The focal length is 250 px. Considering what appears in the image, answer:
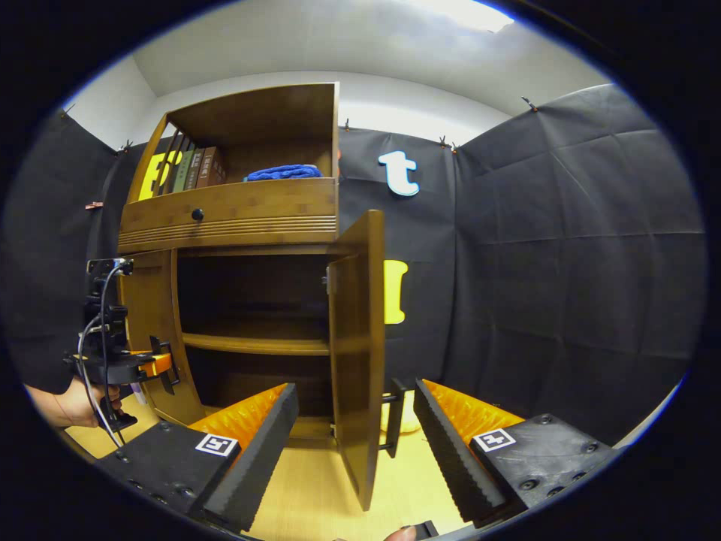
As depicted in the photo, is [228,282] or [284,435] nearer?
[284,435]

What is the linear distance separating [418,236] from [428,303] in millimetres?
356

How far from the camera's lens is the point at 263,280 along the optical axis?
81.7cm

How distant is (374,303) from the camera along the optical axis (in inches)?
6.50

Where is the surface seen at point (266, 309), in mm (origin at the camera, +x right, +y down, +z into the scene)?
(-341, 158, 814)

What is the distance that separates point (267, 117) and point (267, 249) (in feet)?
1.944

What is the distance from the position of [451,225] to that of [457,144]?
2.249 feet

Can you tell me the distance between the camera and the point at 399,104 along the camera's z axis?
3.975ft

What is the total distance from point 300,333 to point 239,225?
332 mm

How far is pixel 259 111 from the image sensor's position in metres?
0.571

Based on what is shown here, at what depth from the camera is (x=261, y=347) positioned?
0.446 metres

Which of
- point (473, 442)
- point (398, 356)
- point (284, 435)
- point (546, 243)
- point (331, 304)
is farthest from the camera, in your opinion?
point (398, 356)

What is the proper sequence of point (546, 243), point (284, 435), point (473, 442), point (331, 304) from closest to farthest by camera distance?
point (473, 442)
point (284, 435)
point (331, 304)
point (546, 243)

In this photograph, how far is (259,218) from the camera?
423 mm

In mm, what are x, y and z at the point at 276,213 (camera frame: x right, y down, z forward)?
(-159, -124, 429)

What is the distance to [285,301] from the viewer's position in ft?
2.723

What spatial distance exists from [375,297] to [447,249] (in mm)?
1053

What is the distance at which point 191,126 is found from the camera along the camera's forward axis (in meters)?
0.531

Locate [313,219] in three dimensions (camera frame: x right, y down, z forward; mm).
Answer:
(-88, -109, 440)

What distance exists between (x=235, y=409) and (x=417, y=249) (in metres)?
1.053

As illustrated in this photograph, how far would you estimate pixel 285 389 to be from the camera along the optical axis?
0.420ft

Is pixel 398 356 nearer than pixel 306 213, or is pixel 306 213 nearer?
pixel 306 213
